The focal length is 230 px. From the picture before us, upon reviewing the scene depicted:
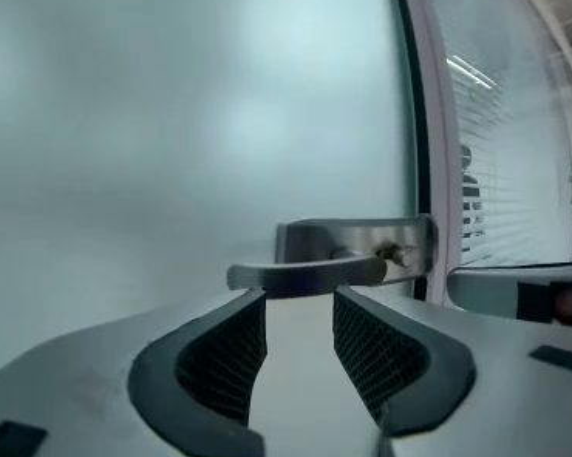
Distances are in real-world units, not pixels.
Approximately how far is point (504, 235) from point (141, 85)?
0.635 metres

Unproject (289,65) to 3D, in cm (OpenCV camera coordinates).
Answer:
(0.3, -16.4, 19.8)

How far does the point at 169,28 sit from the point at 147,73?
0.177ft

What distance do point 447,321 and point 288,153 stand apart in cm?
17.9

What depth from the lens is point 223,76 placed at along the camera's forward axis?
0.179m

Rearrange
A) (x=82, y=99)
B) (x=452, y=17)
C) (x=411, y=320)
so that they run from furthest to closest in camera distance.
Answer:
(x=452, y=17)
(x=82, y=99)
(x=411, y=320)

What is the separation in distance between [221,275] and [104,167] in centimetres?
13.0

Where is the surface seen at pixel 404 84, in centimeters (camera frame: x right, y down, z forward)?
(16.2, -18.8, 25.1)

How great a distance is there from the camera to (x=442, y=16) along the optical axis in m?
0.270

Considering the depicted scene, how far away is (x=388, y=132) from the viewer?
24.6 cm

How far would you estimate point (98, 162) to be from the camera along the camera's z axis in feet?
0.502

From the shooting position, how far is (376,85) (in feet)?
0.774

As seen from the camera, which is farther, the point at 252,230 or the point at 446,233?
the point at 446,233

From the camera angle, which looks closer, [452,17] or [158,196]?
[158,196]

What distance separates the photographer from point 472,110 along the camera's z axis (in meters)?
0.303

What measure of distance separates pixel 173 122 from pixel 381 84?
24.3 cm

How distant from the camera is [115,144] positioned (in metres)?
0.156

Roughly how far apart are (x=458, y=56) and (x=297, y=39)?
0.338 meters

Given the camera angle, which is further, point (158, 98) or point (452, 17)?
point (452, 17)

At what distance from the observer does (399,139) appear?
253 millimetres

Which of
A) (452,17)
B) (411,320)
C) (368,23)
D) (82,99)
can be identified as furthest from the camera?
(452,17)

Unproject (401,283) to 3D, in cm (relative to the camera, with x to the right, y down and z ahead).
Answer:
(13.9, 7.2, 27.4)

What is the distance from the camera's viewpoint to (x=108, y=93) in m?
0.149
